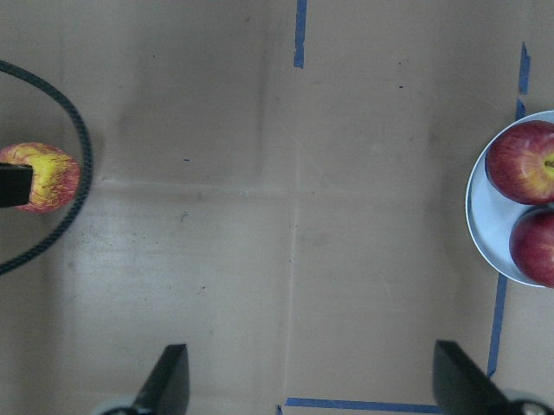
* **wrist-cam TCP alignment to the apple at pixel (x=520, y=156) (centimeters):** right: 20.0 and up: 8.4
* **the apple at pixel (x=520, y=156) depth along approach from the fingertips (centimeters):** 20.5
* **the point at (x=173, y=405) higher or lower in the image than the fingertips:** lower
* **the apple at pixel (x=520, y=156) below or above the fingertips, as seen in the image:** above
